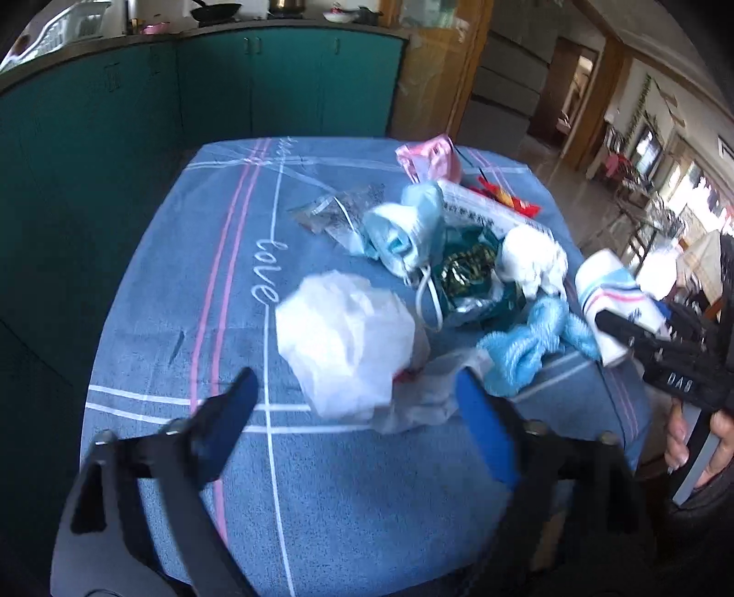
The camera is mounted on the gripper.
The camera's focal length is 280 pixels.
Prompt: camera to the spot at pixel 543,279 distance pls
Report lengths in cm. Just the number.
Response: 21.5

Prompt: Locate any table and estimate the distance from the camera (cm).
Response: 183,322, 16.7 cm

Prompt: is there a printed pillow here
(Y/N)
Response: N

